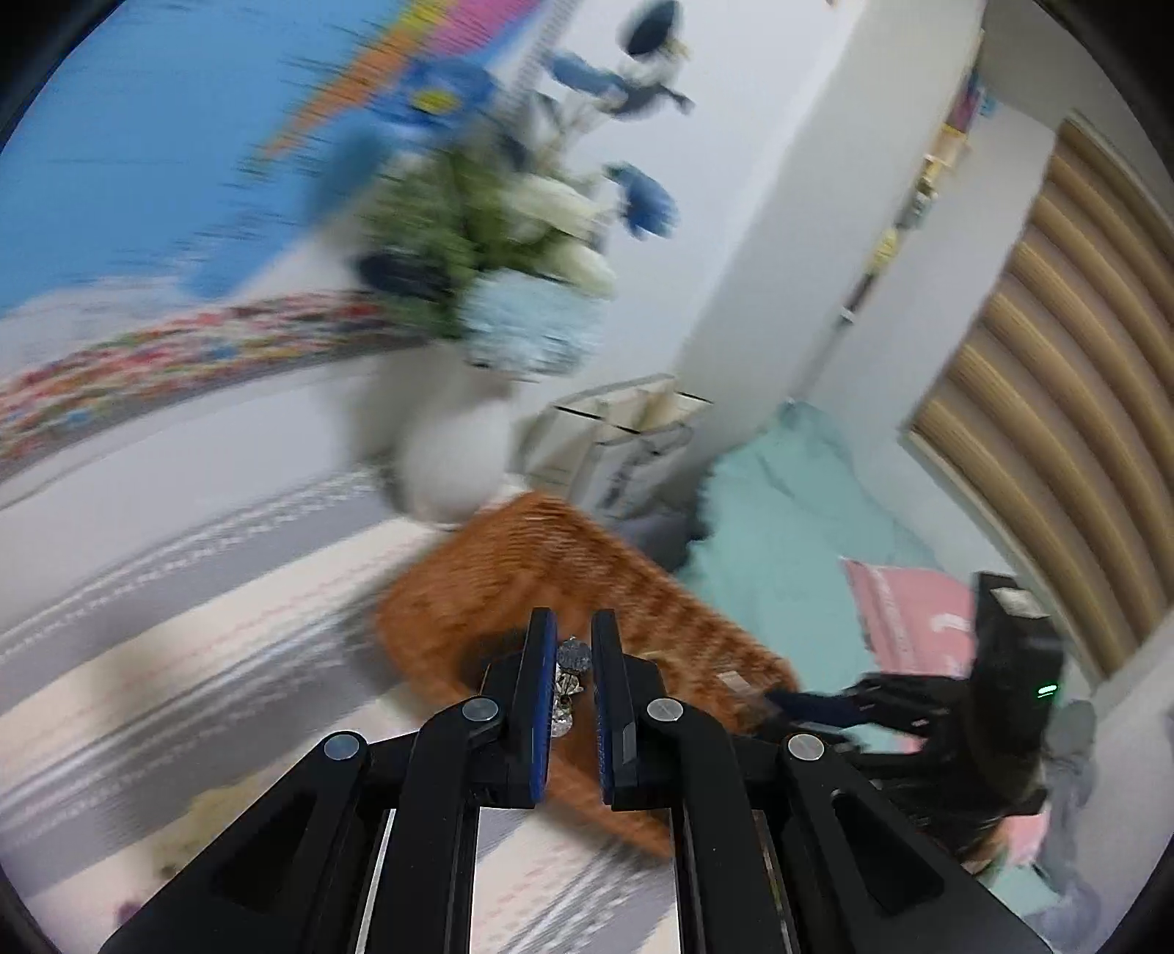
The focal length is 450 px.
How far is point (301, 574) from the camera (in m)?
0.288
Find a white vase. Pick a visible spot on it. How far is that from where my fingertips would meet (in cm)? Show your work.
Where the fingertips would meet: pixel (576, 620), depth: about 13.1 cm
White vase: pixel (454, 448), depth: about 31.5 cm
Forward = object depth - fingertip depth = 31.5 - 13.1 = 18.4 cm
Right of the fingertips: about -8.8 cm
Down from the fingertips: about -7.3 cm
Total distance = sqrt(forward^2 + right^2 + down^2) = sqrt(18.4^2 + (-8.8)^2 + (-7.3)^2) = 21.7 cm
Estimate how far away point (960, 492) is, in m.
1.026
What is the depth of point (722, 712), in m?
0.331
